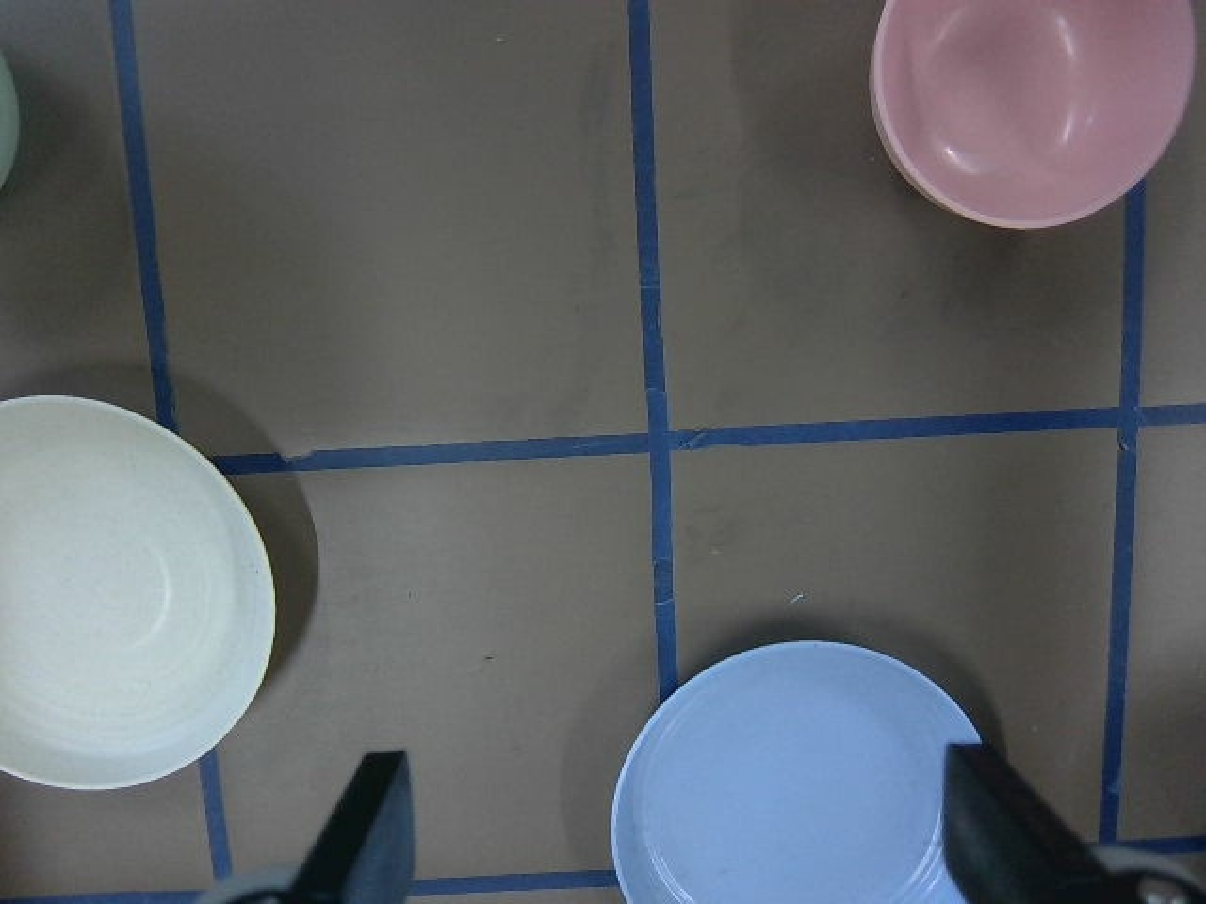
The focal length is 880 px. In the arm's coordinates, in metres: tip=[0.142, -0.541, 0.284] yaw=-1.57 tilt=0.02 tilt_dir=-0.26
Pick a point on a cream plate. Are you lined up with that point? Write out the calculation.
Cream plate: pixel (115, 592)
Where the gripper would land: (628, 515)
Gap right in the picture ≈ -0.263 m
Gap up in the picture ≈ -0.033 m
Picture right, in the arm's axes = (cos(yaw), sin(yaw)) = (cos(-1.57), sin(-1.57)) = (0.001, -1.000)
Picture up, in the arm's axes = (-sin(yaw), cos(yaw)) = (1.000, 0.001)
Move = gap right · picture right + gap up · picture up = -0.263 · (0.001, -1.000) + (-0.033) · (1.000, 0.001) = (-0.033, 0.263) m
New position = tip + move = (0.142, -0.541) + (-0.033, 0.263) = (0.109, -0.278) m
Length of the move = √((-0.033)² + 0.263²) = 0.265 m
Lined up (within 0.02 m)? 0.265 ≥ 0.02, so no
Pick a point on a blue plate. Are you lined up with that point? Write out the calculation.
Blue plate: pixel (799, 780)
Where the gripper would land: (628, 515)
Gap right in the picture ≈ 0.088 m
Gap up in the picture ≈ -0.146 m
Picture right, in the arm's axes = (cos(yaw), sin(yaw)) = (cos(-1.57), sin(-1.57)) = (0.001, -1.000)
Picture up, in the arm's axes = (-sin(yaw), cos(yaw)) = (1.000, 0.001)
Move = gap right · picture right + gap up · picture up = 0.088 · (0.001, -1.000) + (-0.146) · (1.000, 0.001) = (-0.146, -0.088) m
New position = tip + move = (0.142, -0.541) + (-0.146, -0.088) = (-0.004, -0.629) m
Length of the move = √((-0.146)² + (-0.088)²) = 0.170 m
Lined up (within 0.02 m)? 0.170 ≥ 0.02, so no
